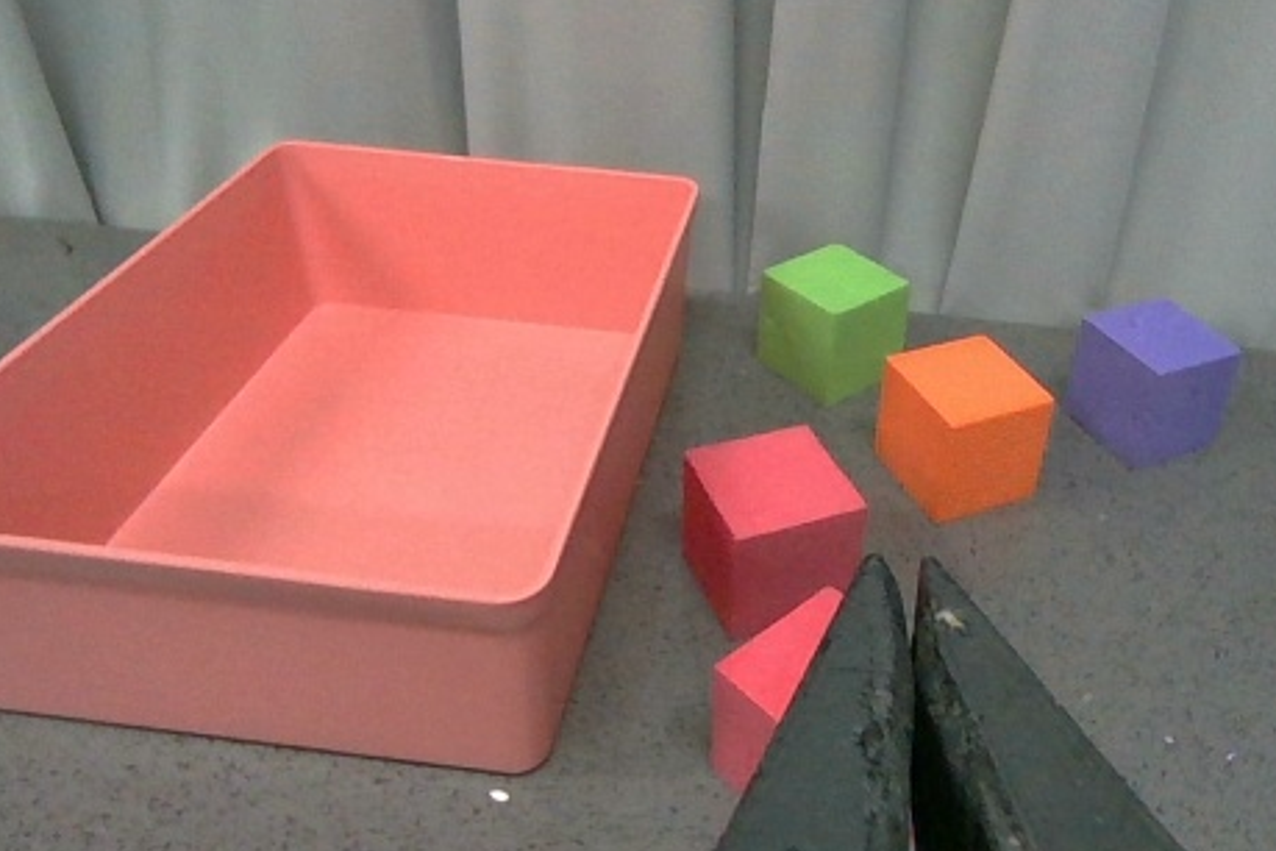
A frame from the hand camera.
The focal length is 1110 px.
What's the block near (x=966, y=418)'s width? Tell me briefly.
Approximately 94 millimetres.
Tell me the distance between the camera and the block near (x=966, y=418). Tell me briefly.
Around 513 millimetres.
